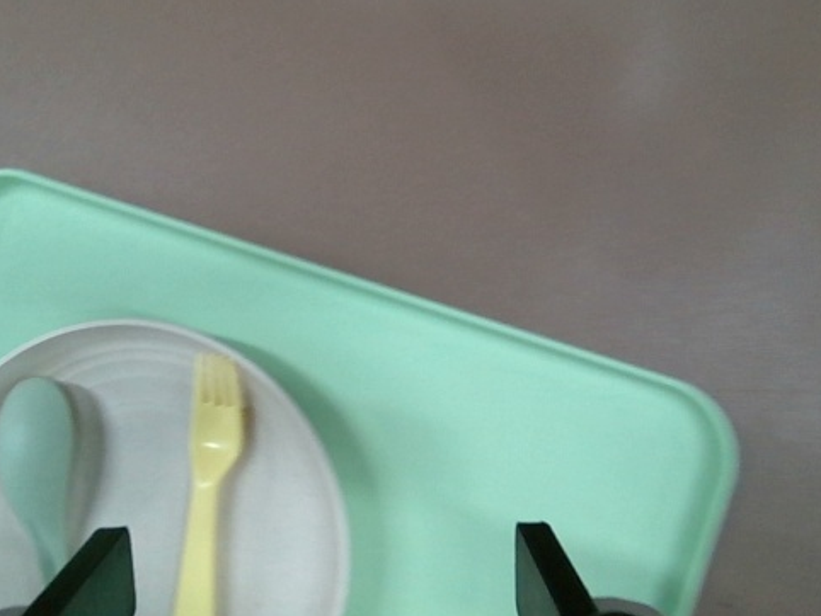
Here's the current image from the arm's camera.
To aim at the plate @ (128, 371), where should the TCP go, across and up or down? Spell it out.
left: ten centimetres and up: one centimetre
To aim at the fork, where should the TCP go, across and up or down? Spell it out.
left: six centimetres and up: zero centimetres
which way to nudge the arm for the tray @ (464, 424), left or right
right
